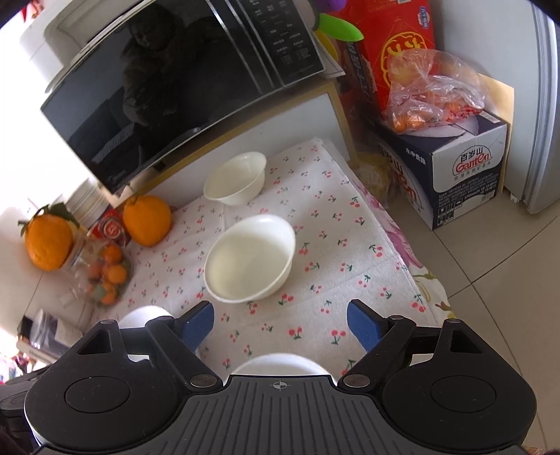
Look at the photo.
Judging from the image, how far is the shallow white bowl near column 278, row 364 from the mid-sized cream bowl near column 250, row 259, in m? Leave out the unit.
0.168

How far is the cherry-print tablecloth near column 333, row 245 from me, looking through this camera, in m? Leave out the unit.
0.295

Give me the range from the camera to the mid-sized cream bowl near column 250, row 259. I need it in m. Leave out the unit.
0.335

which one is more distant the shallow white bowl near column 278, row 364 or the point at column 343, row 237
point at column 343, row 237

